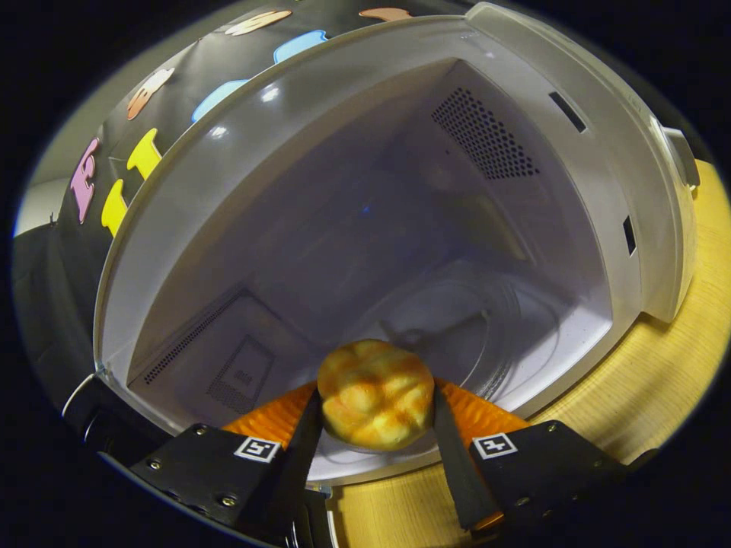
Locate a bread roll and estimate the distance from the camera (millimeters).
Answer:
(376, 393), 103 millimeters

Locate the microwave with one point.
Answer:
[355,99]

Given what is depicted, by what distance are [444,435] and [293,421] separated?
0.066 m

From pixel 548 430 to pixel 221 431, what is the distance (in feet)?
0.403

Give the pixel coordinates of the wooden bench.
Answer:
(652, 388)

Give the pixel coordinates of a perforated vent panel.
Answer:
[484,133]

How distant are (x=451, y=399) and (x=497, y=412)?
0.026m

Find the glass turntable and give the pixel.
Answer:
[469,320]

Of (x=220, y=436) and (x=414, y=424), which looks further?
(x=414, y=424)

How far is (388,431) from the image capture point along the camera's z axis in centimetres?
9.4

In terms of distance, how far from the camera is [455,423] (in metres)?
0.079

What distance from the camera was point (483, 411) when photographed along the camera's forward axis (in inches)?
3.36

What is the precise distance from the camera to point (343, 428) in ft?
0.327

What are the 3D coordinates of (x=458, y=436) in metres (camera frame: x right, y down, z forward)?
(0.034, 0.069, 0.069)

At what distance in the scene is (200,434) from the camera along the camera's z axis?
0.186ft

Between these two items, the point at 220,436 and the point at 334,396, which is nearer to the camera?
the point at 220,436

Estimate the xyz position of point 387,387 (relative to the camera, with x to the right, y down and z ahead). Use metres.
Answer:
(0.010, 0.061, 0.107)

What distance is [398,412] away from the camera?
0.100m

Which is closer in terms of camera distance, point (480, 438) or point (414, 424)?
point (480, 438)

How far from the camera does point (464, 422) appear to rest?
8.0 cm

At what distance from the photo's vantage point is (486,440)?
59 mm

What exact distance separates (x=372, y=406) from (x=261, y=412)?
5.2cm
